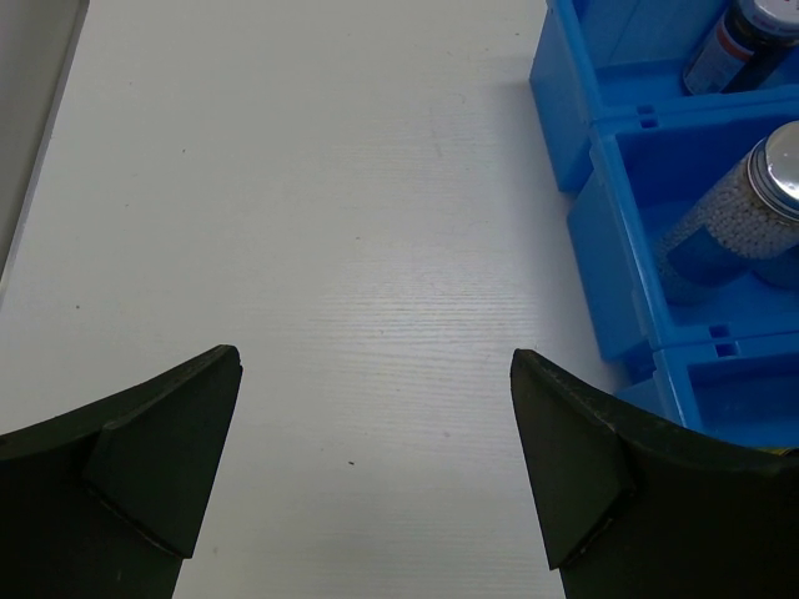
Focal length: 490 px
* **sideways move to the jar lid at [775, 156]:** Right by 21.2 centimetres
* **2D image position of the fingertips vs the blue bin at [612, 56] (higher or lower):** Lower
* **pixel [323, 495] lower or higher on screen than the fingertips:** Lower
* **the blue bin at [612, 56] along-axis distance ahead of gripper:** 38.6 centimetres
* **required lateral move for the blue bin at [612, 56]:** Right
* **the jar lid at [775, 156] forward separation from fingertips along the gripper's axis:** 14.7 centimetres
